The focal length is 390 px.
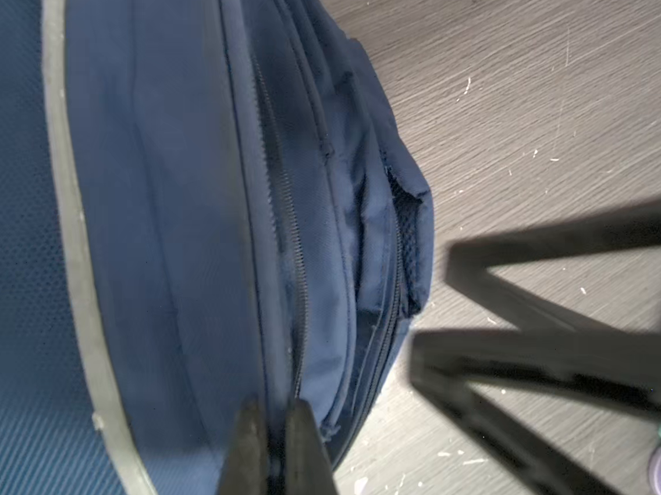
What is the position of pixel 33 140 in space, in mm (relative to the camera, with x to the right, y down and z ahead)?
(-96, -32, 110)

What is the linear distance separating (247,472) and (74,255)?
7.4 cm

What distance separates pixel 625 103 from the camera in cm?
35.1

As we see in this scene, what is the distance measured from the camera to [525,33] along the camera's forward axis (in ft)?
1.031

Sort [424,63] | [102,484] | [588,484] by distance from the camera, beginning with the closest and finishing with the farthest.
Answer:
[588,484], [102,484], [424,63]

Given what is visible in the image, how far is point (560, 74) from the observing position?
12.90 inches

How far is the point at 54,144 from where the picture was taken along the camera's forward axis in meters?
0.100

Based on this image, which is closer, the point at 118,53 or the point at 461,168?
the point at 118,53

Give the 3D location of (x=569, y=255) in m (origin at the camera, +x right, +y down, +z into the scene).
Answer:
(0.068, 0.001, 0.127)

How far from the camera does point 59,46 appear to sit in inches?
3.94

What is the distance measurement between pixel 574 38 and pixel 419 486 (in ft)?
1.118

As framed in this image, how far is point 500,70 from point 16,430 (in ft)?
1.138

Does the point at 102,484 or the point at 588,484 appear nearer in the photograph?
the point at 588,484

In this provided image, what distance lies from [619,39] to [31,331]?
1.449ft

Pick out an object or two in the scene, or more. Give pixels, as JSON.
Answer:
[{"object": "bag", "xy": [171, 172]}]

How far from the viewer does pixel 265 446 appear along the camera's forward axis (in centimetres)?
7.6

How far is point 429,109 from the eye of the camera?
0.953ft

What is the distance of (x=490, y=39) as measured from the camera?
0.304 metres
